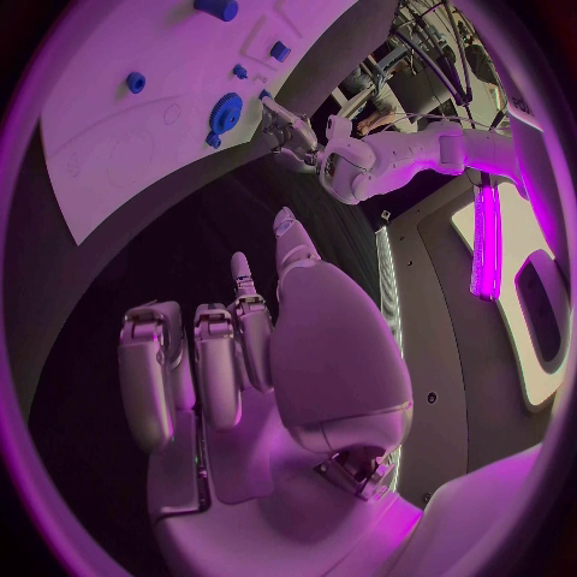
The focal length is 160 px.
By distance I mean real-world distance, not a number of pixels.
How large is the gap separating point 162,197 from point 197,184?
0.103 meters

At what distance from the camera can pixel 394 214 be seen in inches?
88.20

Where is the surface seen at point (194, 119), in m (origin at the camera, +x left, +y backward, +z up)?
(0.125, -0.158, 0.187)

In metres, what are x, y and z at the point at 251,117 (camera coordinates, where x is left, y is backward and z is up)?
(0.068, -0.269, 0.291)

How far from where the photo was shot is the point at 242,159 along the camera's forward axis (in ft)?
1.357

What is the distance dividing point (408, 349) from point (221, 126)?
1648mm

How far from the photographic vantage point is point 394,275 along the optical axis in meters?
1.702

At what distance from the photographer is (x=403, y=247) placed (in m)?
1.793

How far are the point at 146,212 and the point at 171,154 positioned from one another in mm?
96

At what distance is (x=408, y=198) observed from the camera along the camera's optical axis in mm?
1976

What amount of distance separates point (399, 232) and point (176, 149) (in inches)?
104.58

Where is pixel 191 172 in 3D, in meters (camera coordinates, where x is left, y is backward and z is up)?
(0.181, -0.259, 0.182)

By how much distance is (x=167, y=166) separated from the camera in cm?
18.2

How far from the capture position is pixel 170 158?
6.86 inches

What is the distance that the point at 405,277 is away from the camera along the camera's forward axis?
1.543 meters

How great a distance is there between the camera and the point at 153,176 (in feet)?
0.550
